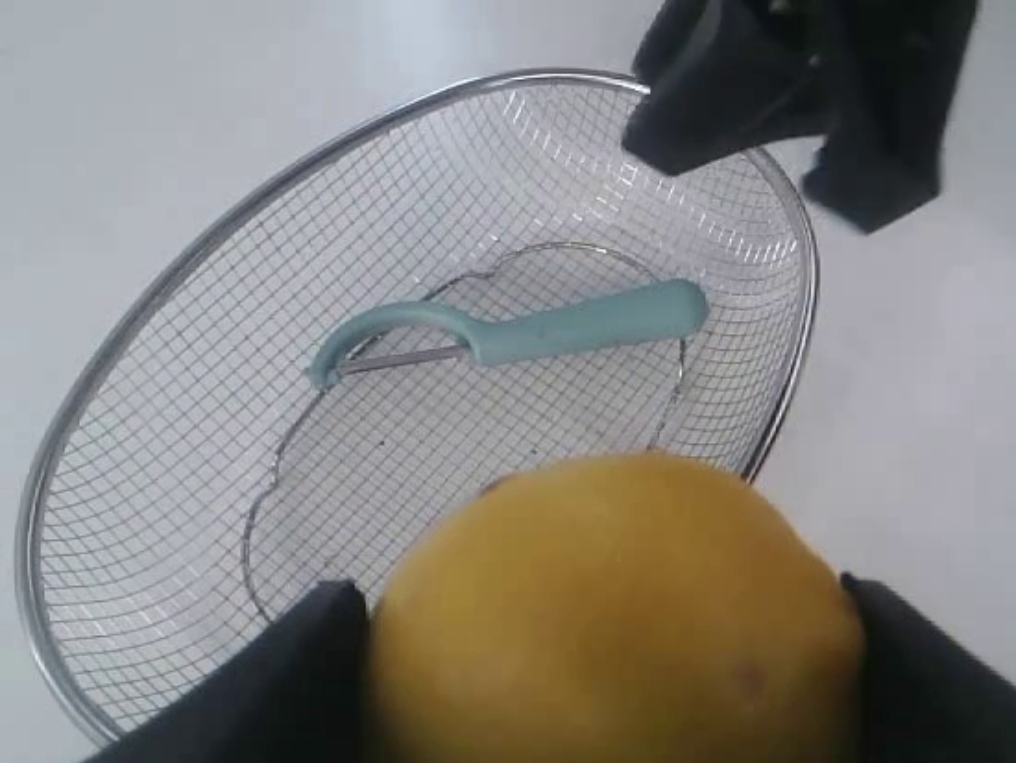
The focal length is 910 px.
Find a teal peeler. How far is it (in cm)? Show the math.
Location: (527, 335)
Opposite edges: (318, 352), (706, 302)
Size in pixels = √((706 - 318)² + (352 - 302)²) = 391 px
True size ≈ 15.7 cm
Depth = focal length × true size / size in pixels = 910 × 15.7 / 391 = 36.5 cm
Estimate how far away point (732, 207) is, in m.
0.36
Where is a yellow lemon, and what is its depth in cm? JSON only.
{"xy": [614, 677], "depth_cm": 9.3}
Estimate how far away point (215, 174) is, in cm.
42.9
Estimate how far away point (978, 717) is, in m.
0.09
